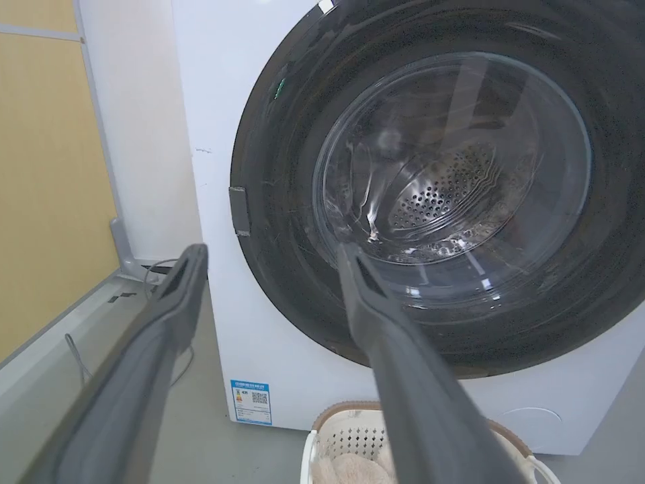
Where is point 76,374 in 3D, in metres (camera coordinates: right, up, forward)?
(-0.600, -0.328, 0.729)

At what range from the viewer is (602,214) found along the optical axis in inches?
14.93

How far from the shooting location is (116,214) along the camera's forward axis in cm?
100.1

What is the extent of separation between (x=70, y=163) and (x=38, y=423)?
0.638m

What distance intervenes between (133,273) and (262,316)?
779mm

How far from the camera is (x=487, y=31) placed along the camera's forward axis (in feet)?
1.015

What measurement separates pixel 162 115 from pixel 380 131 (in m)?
0.764

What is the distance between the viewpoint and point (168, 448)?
0.586 m

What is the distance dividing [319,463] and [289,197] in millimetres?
354

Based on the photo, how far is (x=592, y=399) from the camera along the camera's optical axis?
526 mm

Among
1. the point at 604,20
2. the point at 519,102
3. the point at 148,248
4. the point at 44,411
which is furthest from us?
the point at 148,248

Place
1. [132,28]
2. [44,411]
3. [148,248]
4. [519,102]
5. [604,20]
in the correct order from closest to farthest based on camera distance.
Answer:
1. [604,20]
2. [519,102]
3. [44,411]
4. [132,28]
5. [148,248]

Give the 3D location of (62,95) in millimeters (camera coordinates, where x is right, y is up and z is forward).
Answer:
(-679, 384, 754)

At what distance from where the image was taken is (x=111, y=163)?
0.960 meters

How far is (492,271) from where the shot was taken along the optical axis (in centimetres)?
46.1

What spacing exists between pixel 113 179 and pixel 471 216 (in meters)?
1.024

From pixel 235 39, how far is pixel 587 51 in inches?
13.27

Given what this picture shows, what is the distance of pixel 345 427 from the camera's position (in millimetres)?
518

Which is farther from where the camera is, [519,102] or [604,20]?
[519,102]

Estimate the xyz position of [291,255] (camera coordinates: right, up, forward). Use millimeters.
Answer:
(-41, -18, 420)

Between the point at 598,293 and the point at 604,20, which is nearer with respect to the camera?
the point at 604,20

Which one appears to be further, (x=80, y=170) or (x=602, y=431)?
(x=80, y=170)

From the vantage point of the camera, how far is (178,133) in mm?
909
